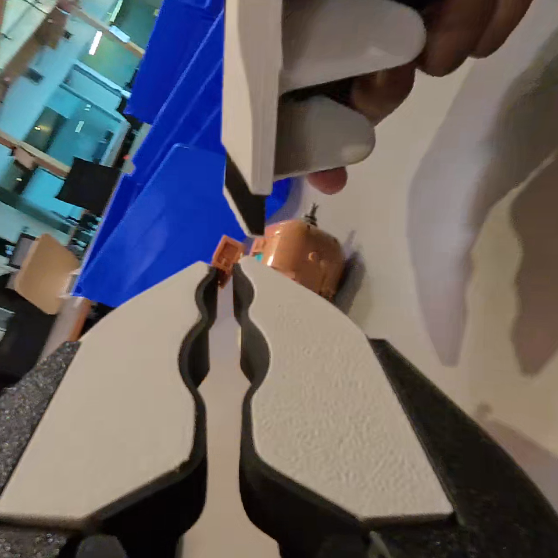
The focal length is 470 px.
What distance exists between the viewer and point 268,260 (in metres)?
0.249

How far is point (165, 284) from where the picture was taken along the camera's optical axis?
4.36 inches

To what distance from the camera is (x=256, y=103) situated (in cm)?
13.3

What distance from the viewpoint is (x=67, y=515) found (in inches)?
2.33

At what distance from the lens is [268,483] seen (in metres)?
0.068

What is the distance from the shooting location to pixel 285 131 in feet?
0.614

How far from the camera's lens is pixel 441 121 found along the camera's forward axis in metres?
0.271

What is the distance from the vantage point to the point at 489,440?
3.07 inches

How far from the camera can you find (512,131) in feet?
0.734

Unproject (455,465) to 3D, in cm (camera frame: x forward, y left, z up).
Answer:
(7.3, -2.6, -2.8)

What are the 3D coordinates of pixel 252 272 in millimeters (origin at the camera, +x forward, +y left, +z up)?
(119, 8, 1)

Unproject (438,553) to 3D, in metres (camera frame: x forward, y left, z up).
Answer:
(0.061, -0.020, -0.035)
